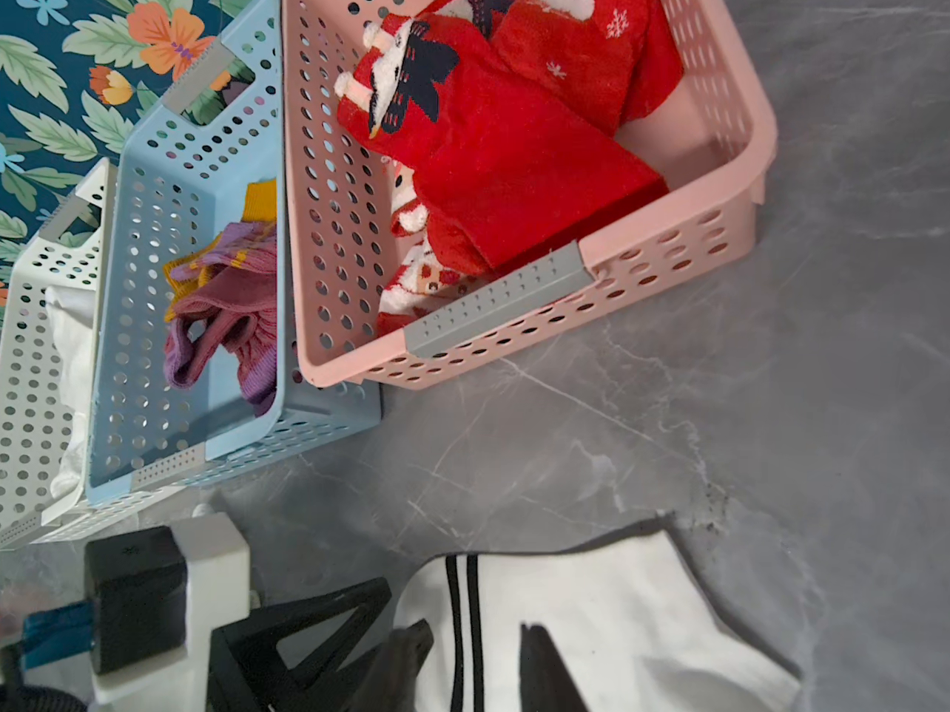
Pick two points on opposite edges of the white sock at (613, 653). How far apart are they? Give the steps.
Physical size: about 17.8 cm
Edge pixels: (404, 591), (788, 706)
Apparent size = sqrt((788 - 404)^2 + (706 - 591)^2) = 401 px
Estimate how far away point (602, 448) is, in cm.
24.0
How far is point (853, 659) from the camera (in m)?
0.18
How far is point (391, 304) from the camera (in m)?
0.28
